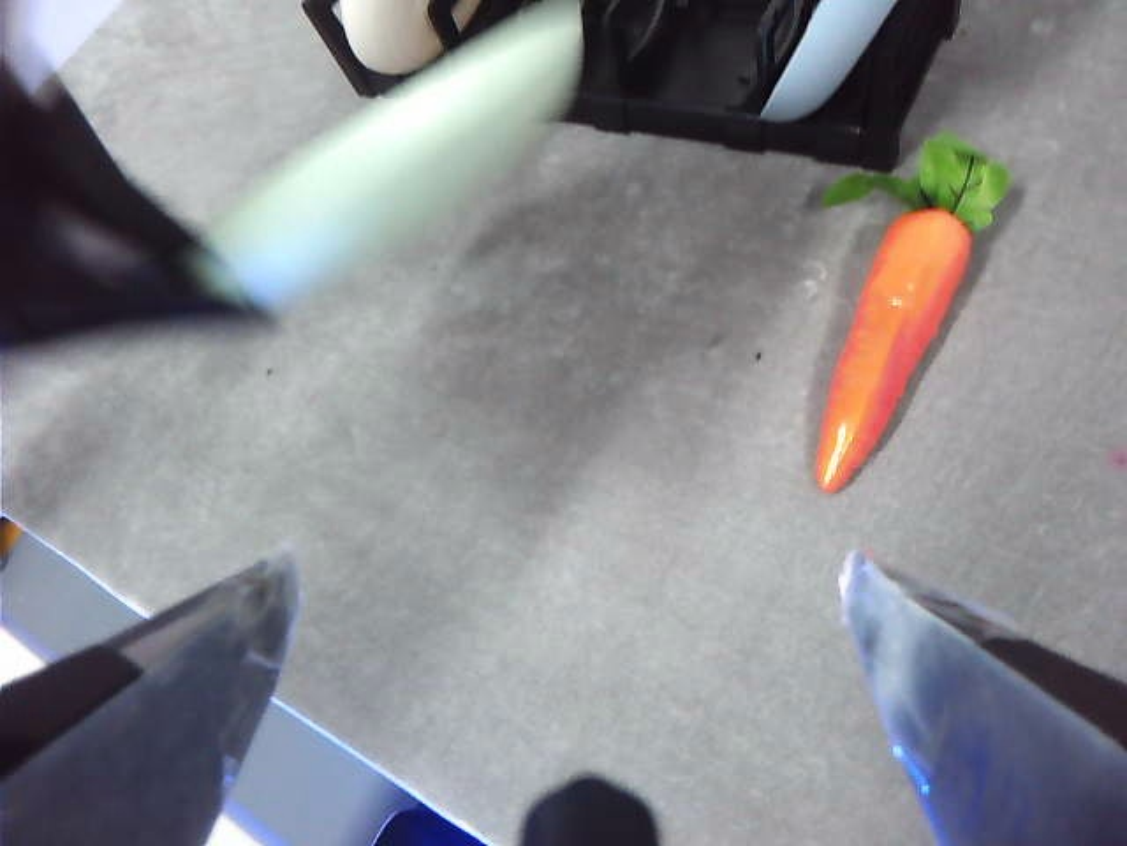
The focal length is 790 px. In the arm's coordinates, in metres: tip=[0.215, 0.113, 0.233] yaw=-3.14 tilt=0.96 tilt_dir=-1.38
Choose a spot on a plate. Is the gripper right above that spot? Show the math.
Plate: at (397, 159)
Going straight down, the gripper lands at: (714, 781)
Gap right in the image ~ -0.052 m
Gap up in the image ~ 0.121 m
Image right, in the arm's axes = (cos(yaw), sin(yaw)) = (cos(-3.14), sin(-3.14)) = (-1.000, -0.002)
Image up, in the arm's axes = (-sin(yaw), cos(yaw)) = (0.002, -1.000)
Move = gap right * image right + gap up * image up = -0.052 * (-1.000, -0.002) + 0.121 * (0.002, -1.000) = (0.052, -0.121) m
Goal = tip + move = (0.215, 0.113) + (0.052, -0.121) = (0.267, -0.008) m
Distance to move = sqrt(0.052**2 + (-0.121)**2) = 0.132 m
Lined up (within 0.02 m)? 0.132 >= 0.02, so no
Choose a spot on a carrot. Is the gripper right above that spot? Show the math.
Carrot: at (890, 344)
Going straight down, the gripper lands at: (714, 781)
Gap right in the image ~ 0.095 m
Gap up in the image ~ 0.170 m
Image right, in the arm's axes = (cos(yaw), sin(yaw)) = (cos(-3.14), sin(-3.14)) = (-1.000, -0.002)
Image up, in the arm's axes = (-sin(yaw), cos(yaw)) = (0.002, -1.000)
Move = gap right * image right + gap up * image up = 0.095 * (-1.000, -0.002) + 0.170 * (0.002, -1.000) = (-0.095, -0.170) m
Goal = tip + move = (0.215, 0.113) + (-0.095, -0.170) = (0.120, -0.057) m
Distance to move = sqrt((-0.095)**2 + (-0.170)**2) = 0.195 m
Lined up (within 0.02 m)? 0.195 >= 0.02, so no
